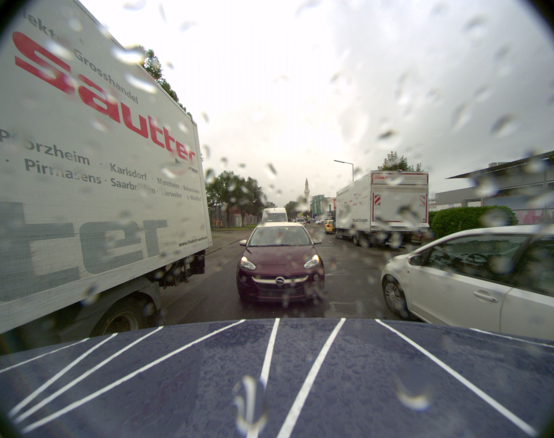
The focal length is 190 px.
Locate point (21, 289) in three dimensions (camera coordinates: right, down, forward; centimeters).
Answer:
(-164, 44, 124)

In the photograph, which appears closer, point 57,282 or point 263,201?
point 57,282

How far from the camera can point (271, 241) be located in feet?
18.2

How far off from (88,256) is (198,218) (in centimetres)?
224

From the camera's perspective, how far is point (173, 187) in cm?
315

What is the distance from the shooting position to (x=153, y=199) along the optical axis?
2612 mm

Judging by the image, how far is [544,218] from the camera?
40.1ft

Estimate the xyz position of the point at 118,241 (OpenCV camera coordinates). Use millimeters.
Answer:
(-1640, 204, 2000)

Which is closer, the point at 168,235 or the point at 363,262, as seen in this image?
the point at 168,235

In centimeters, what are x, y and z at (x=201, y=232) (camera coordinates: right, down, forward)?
(-155, 22, 395)

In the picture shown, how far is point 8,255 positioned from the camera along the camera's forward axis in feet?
3.93

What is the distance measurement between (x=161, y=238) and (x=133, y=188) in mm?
766

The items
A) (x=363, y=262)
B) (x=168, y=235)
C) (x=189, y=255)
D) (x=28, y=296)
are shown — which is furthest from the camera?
(x=363, y=262)

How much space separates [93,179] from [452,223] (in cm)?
1465

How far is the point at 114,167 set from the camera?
2.05 m

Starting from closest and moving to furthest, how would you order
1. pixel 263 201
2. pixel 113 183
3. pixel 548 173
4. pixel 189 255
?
pixel 113 183 → pixel 189 255 → pixel 548 173 → pixel 263 201

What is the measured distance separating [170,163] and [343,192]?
1154cm

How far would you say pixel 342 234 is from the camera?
1333 cm

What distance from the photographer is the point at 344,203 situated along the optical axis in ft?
42.1

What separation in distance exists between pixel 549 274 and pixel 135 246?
11.9 feet

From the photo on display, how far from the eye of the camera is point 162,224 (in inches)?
109

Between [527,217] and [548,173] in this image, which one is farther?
[527,217]

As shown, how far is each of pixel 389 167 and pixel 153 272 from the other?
63.4 feet
